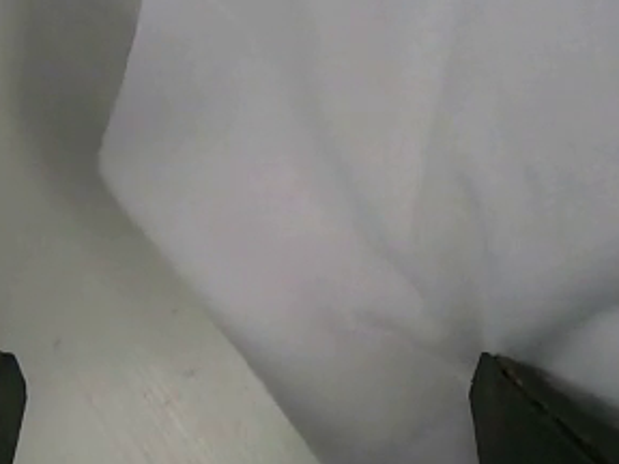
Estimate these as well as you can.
Distance from pixel (435, 291) to pixel (203, 194)? [centimetres] A rough figure will do. Answer: Roughly 8 cm.
Of pixel (203, 194) and pixel (317, 168), which has the smaller depth? Answer: Pixel (317, 168).
How far does the camera sit from pixel (65, 430)? [centimetres] A rough figure will do. Answer: Roughly 31 cm.
Estimate the camera's range to pixel (192, 392). [centimetres] A rough figure will do. Answer: Roughly 25 cm.
what depth is pixel (435, 291) at
[centimetres] A rough figure will do. Answer: Roughly 19 cm.
